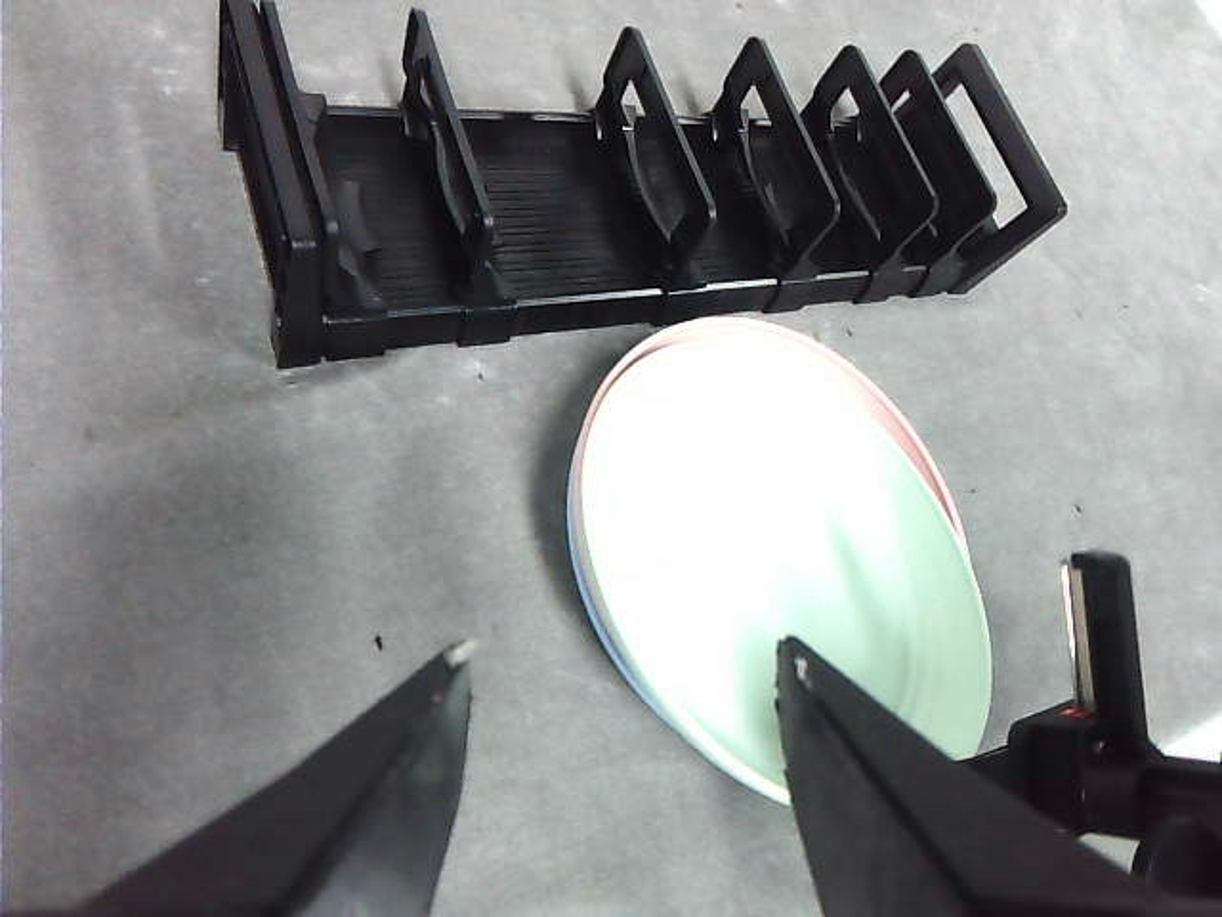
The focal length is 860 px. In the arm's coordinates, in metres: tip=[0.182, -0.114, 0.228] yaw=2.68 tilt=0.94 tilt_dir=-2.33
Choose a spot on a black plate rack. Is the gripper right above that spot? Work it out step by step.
Black plate rack: at (632, 213)
Where the gripper would land: (401, 841)
Gap right in the picture ≈ 0.073 m
Gap up in the picture ≈ 0.287 m
Picture right, in the arm's axes = (cos(yaw), sin(yaw)) = (cos(2.68), sin(2.68)) = (-0.895, 0.445)
Picture up, in the arm's axes = (-sin(yaw), cos(yaw)) = (-0.445, -0.895)
Move = gap right × picture right + gap up × picture up = 0.073 × (-0.895, 0.445) + 0.287 × (-0.445, -0.895) = (-0.193, -0.224) m
Goal = tip + move = (0.182, -0.114) + (-0.193, -0.224) = (-0.011, -0.338) m
Distance to move = √((-0.193)² + (-0.224)²) = 0.296 m
Lined up (within 0.02 m)? 0.296 ≥ 0.02, so no
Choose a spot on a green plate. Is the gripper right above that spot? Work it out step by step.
Green plate: at (783, 553)
Where the gripper would land: (401, 841)
Gap right in the picture ≈ 0.158 m
Gap up in the picture ≈ 0.128 m
Picture right, in the arm's axes = (cos(yaw), sin(yaw)) = (cos(2.68), sin(2.68)) = (-0.895, 0.445)
Picture up, in the arm's axes = (-sin(yaw), cos(yaw)) = (-0.445, -0.895)
Move = gap right × picture right + gap up × picture up = 0.158 × (-0.895, 0.445) + 0.128 × (-0.445, -0.895) = (-0.198, -0.044) m
Goal = tip + move = (0.182, -0.114) + (-0.198, -0.044) = (-0.016, -0.158) m
Distance to move = √((-0.198)² + (-0.044)²) = 0.203 m
Lined up (within 0.02 m)? 0.203 ≥ 0.02, so no
